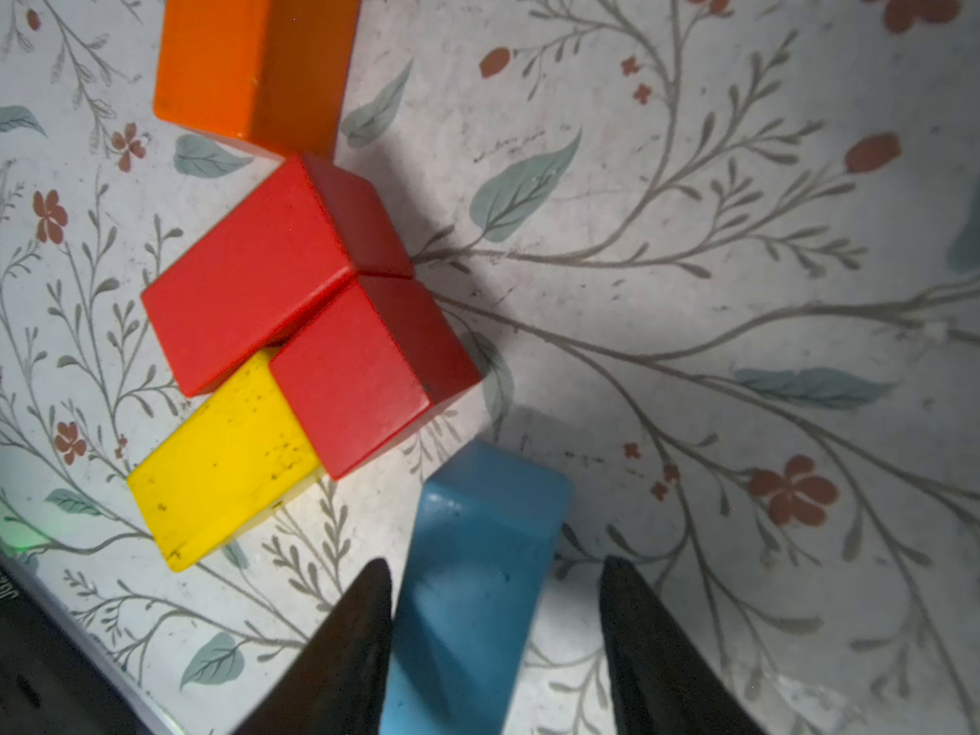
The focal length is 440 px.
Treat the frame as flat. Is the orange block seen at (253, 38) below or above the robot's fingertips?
above
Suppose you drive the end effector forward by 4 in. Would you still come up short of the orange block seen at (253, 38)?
nope
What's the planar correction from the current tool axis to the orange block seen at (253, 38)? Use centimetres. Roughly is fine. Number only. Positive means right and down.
[-5, -10]
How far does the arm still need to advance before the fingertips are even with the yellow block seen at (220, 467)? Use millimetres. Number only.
17
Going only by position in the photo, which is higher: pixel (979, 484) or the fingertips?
pixel (979, 484)
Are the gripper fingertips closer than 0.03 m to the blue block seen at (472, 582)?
yep
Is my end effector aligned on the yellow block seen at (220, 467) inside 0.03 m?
nope
